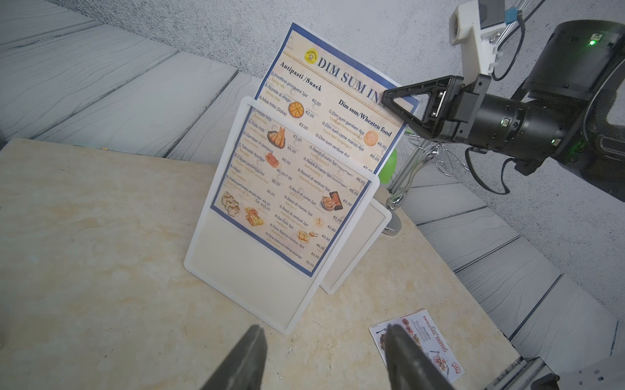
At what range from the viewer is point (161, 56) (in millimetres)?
478

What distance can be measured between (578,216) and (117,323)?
1.01 m

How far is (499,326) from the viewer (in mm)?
662

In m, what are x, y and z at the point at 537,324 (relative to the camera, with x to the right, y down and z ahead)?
(0.651, 0.349, 0.592)

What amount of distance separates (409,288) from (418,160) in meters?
0.35

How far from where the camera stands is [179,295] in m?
0.35

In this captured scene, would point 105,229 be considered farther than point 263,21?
No

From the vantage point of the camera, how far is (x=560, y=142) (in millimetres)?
233

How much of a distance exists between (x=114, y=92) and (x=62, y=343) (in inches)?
16.89

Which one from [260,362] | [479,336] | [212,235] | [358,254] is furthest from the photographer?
[479,336]

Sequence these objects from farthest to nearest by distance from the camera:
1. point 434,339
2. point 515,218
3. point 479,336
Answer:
point 515,218 > point 479,336 > point 434,339

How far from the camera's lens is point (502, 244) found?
68.2 centimetres

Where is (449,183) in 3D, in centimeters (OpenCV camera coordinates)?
(52.8, -4.1, 83.5)

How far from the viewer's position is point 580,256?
54.5 cm

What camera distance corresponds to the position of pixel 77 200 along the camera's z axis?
0.40m

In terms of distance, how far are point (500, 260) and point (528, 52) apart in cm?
60.9

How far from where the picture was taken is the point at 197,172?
1.879 feet

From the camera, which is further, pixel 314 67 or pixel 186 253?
pixel 186 253

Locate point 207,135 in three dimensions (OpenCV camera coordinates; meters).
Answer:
(-0.277, -0.144, 0.600)

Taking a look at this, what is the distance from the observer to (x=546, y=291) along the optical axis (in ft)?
1.93

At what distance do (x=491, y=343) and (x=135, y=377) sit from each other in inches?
30.45

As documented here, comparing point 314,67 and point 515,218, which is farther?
point 515,218

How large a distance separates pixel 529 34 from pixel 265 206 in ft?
3.08
